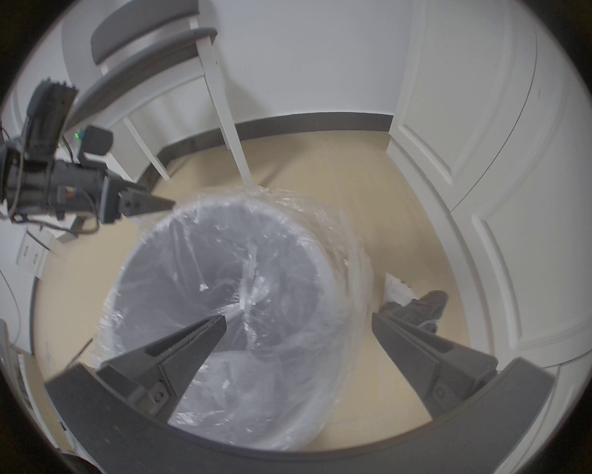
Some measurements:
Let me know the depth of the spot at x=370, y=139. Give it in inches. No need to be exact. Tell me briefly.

Relative to the camera, the spot at x=370, y=139 sits at a depth of 25 inches.

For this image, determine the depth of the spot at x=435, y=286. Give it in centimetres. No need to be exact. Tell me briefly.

The camera is separated from the spot at x=435, y=286 by 31 centimetres.

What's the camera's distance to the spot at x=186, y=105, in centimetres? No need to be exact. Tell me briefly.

Along the camera's viewing axis, the spot at x=186, y=105 is 48 centimetres out.

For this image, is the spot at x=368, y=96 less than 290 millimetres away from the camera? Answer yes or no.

No

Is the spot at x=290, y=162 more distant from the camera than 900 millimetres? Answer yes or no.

No

